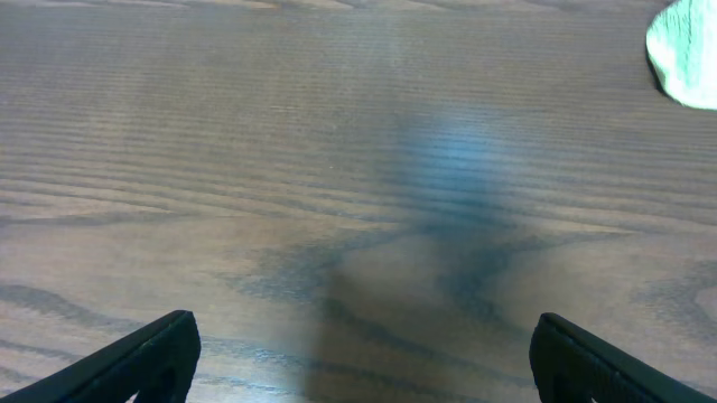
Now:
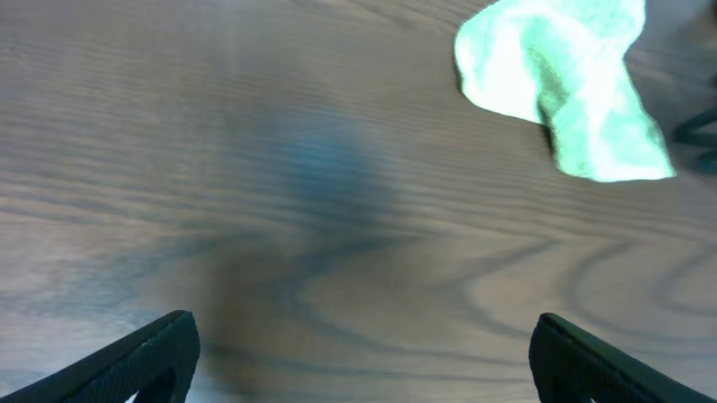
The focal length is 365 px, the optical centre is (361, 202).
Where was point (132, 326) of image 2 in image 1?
[321, 311]
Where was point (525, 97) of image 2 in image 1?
out of view
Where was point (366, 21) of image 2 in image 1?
[528, 13]
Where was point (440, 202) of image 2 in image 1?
[645, 192]
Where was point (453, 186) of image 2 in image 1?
[660, 174]
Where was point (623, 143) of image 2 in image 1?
out of view
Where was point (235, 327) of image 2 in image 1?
[417, 321]
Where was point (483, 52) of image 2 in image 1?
[684, 16]
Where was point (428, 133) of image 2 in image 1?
[617, 117]
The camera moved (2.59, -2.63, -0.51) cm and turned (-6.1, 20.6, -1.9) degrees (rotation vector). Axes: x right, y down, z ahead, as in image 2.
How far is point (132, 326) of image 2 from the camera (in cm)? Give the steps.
Match in image 1: (321, 311)
Lens distortion: small
Corrected for the turn = (321, 311) rotated by (6.1, -20.6, 1.9) degrees = (176, 275)
Shift in y = 275 − 326 = -51 px
Pixels from centre = 275 − 202 = 73 px
Depth = (focal length × move down − pixels from centre × move ahead) / shift = (365 × (-2.63) − 73 × (-0.51)) / (-51) = (-959.95 − (-37.23)) / (-51) = -922.72 / (-51) = 18.1 cm
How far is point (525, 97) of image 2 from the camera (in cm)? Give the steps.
Match in image 1: out of view, so can't triangulate
Depth by eye ≈ 31.0 cm
